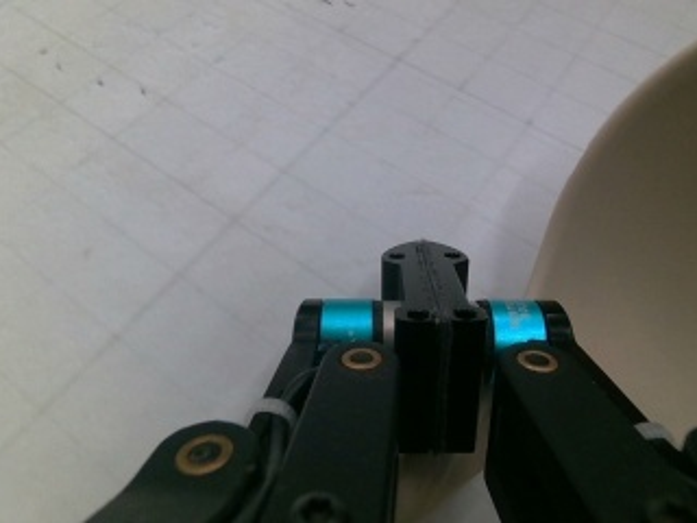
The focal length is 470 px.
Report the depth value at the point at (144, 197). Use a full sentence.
Looking through the camera, the point at (144, 197) is about 0.129 m away.

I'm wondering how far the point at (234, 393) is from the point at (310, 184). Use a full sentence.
Taking depth into account, the point at (310, 184) and the point at (234, 393) are 0.059 m apart.

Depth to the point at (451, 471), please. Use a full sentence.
In camera coordinates, the point at (451, 471) has a depth of 0.082 m.

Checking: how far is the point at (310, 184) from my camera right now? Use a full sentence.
From the lens, the point at (310, 184) is about 0.131 m away.

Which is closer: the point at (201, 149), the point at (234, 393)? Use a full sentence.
In this photo, of the point at (201, 149) and the point at (234, 393), the one closer to the camera is the point at (234, 393).

